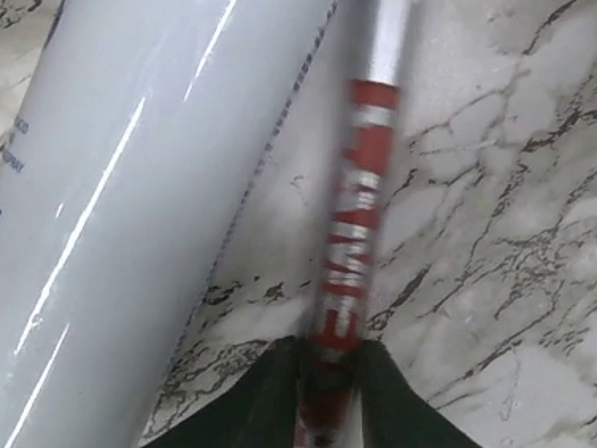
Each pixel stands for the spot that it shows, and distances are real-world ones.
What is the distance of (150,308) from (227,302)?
0.034 m

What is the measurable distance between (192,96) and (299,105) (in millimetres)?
41

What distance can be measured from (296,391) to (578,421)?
7.9 centimetres

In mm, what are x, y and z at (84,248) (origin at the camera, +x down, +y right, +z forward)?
(4, -36, 110)

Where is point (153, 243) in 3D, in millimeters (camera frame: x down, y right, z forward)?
(4, -26, 114)

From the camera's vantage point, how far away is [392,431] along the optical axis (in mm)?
87

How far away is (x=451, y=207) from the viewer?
14.7cm

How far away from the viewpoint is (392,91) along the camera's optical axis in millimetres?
137

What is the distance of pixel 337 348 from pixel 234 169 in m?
0.048

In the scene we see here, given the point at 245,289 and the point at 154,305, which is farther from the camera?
the point at 245,289

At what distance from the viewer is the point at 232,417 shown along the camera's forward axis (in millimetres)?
96

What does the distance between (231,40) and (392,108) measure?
43 millimetres

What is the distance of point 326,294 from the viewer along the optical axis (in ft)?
0.457

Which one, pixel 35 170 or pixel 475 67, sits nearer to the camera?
pixel 35 170

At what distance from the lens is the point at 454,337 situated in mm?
151

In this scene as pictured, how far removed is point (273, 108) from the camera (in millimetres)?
122

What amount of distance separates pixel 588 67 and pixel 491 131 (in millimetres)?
27

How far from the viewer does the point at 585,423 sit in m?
0.153

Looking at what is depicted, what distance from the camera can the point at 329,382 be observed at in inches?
5.56

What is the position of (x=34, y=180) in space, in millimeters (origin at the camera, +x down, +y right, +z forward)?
(-7, -44, 109)

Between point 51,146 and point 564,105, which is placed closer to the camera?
point 51,146
